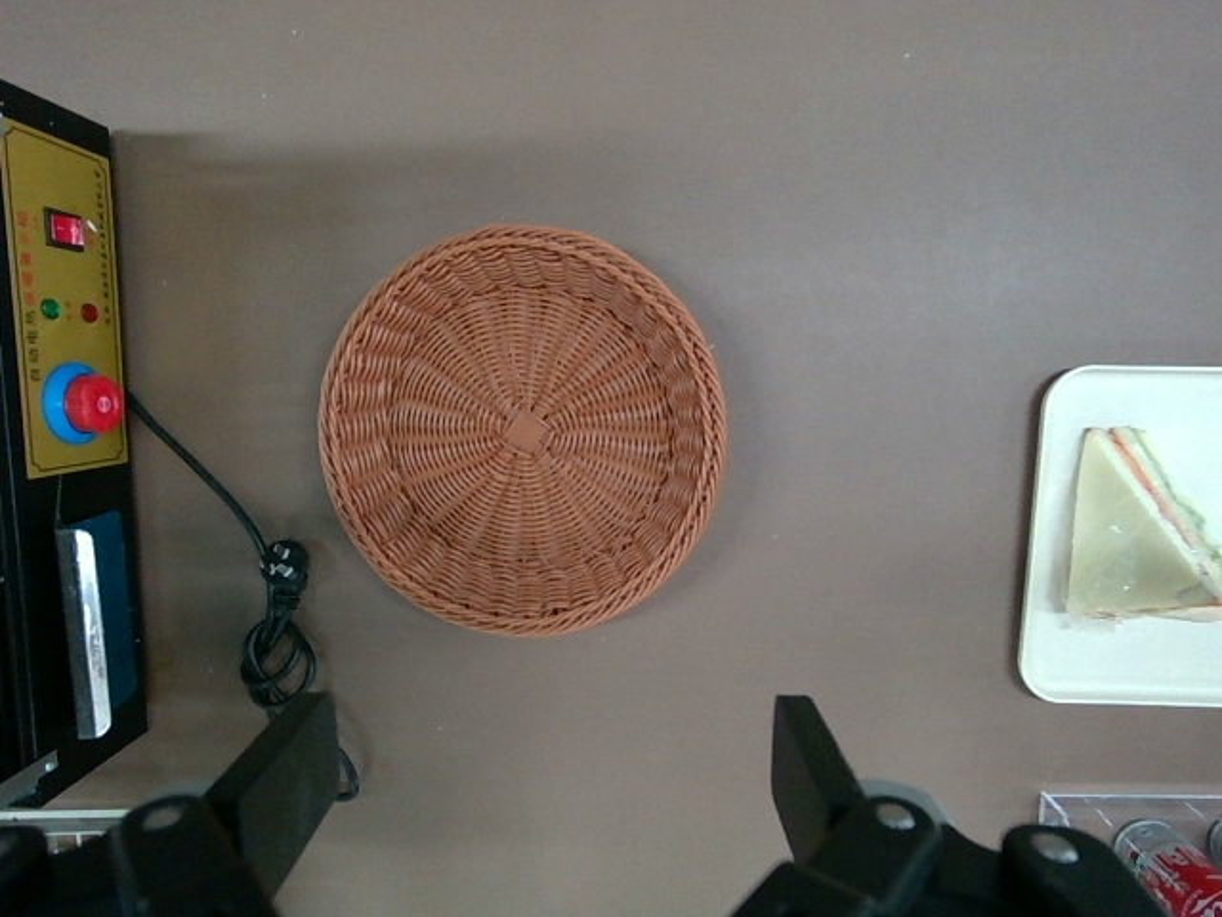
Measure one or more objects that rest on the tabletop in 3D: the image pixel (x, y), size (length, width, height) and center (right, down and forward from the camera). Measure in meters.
1. round wicker basket: [522, 430]; [0.285, 0.283, 0.054]; [-0.064, -0.019, 0.554] m

